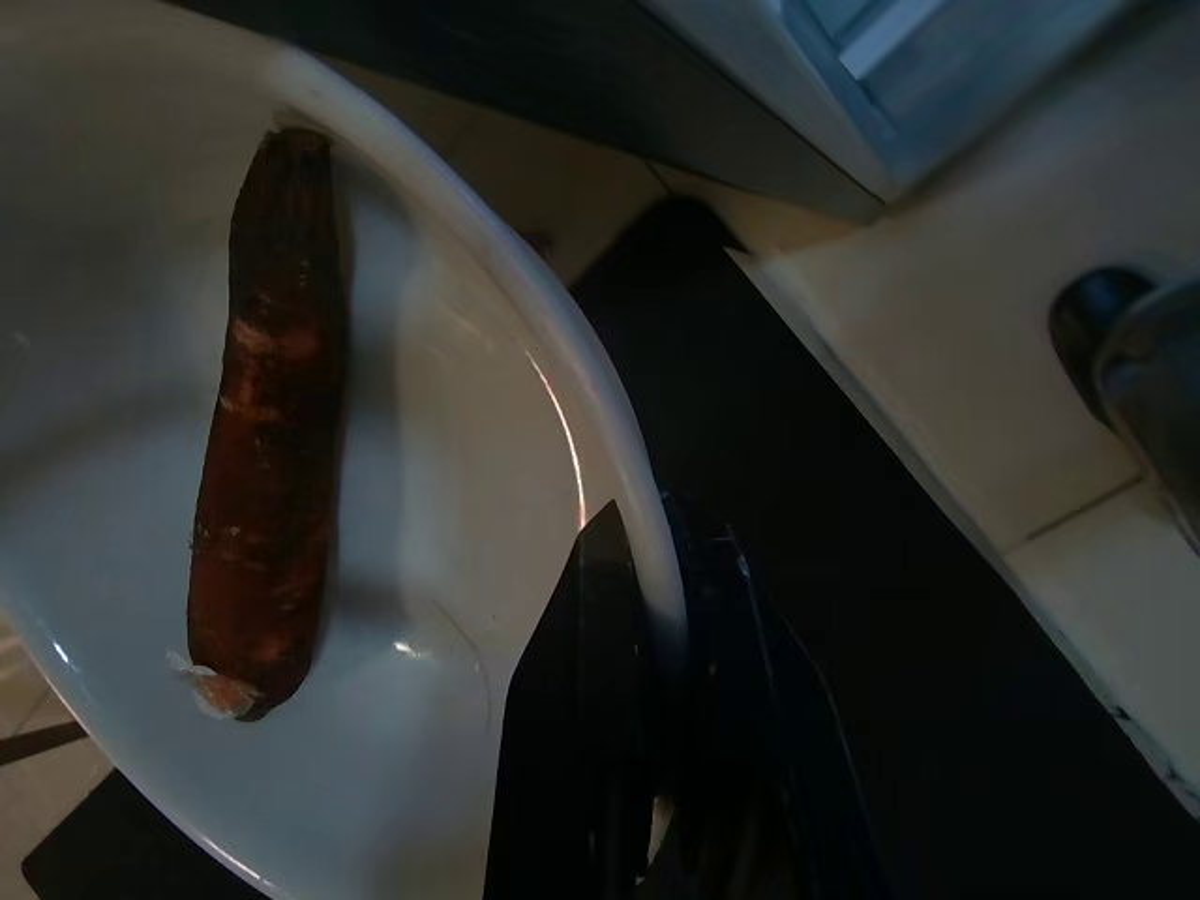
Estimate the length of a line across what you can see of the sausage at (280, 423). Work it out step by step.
True size ≈ 2.3 cm
Edge pixels: (213, 418), (344, 429)
Apparent size = √((344 - 213)² + (429 - 418)²) = 131 px
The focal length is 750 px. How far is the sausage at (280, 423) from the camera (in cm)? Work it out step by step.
Depth = focal length × true size / apparent size = 750 × 2.3 / 131 = 13.2 cm
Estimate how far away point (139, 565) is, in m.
0.161
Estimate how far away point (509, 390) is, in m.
0.113
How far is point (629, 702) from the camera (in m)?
0.068
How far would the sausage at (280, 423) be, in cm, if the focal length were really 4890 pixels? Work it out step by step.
Depth = focal length × true size / apparent size = 4890 × 2.3 / 131 = 85.9 cm
